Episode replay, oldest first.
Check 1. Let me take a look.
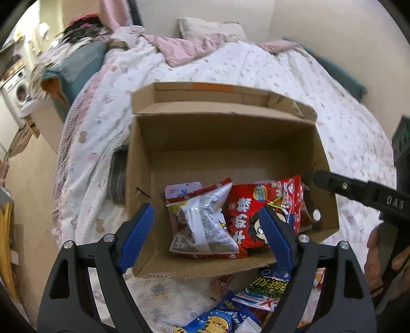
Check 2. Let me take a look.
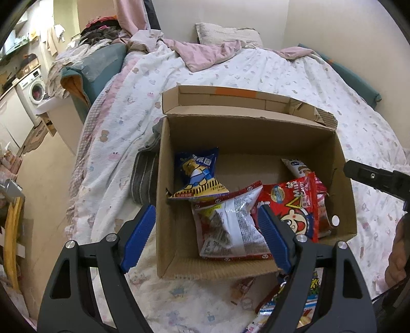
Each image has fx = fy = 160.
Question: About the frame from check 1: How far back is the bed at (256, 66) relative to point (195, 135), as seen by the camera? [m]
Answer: About 0.366 m

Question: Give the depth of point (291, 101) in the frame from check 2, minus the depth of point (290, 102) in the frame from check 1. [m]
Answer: 0.058 m

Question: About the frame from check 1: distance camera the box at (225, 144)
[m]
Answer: About 0.263 m

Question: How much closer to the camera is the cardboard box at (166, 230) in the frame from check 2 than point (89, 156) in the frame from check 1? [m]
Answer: 0.097 m

